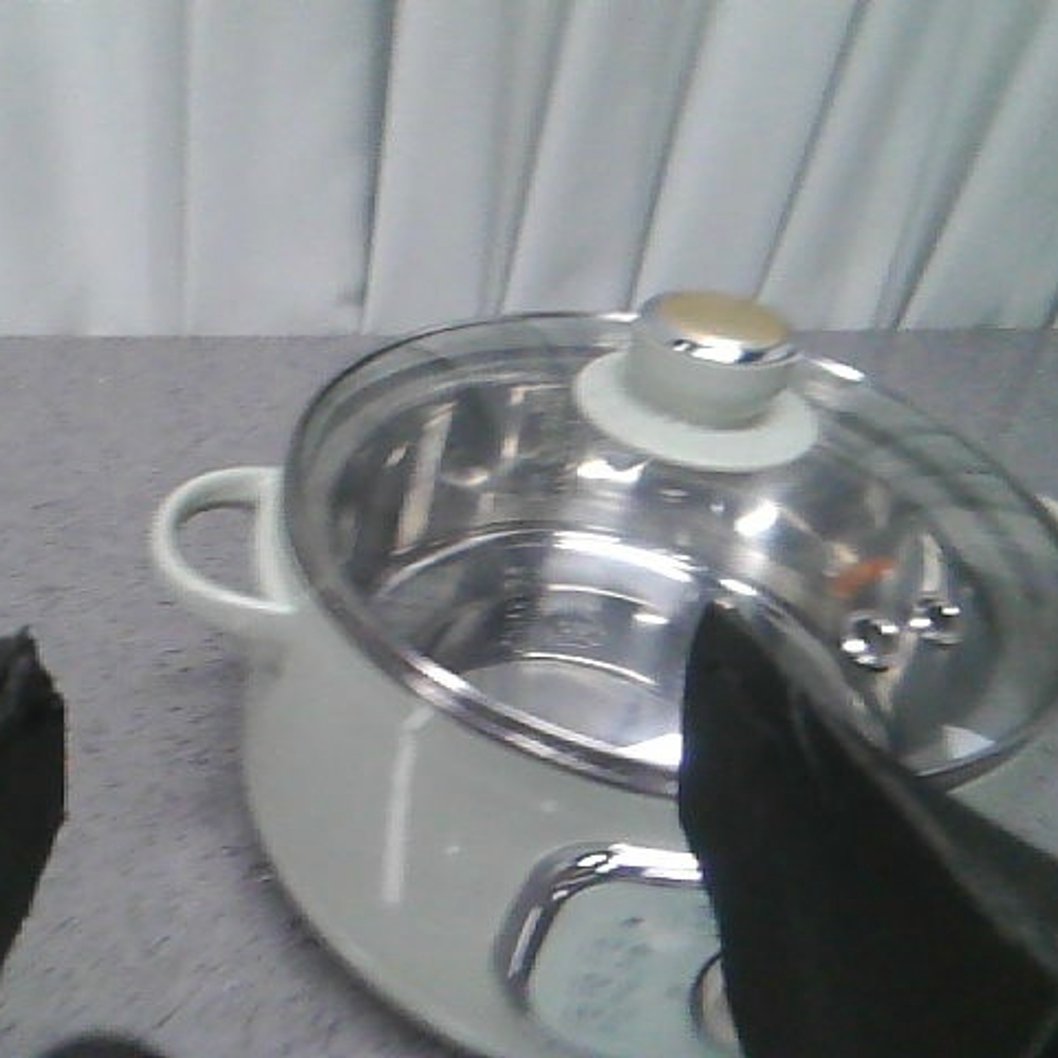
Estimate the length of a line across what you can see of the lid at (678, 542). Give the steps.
Actual size ≈ 23.1 cm
Edges: (299, 562), (1053, 523)
Apparent size = √((1053 - 299)² + (562 - 523)²) = 755 px
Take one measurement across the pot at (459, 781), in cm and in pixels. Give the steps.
Actual size ≈ 26.9 cm
Edges: (311, 919), (838, 365)
Apparent size = √((838 - 311)² + (919 - 365)²) = 765 px
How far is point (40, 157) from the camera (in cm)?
60.7
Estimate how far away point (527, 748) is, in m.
0.247
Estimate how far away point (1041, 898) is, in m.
0.069
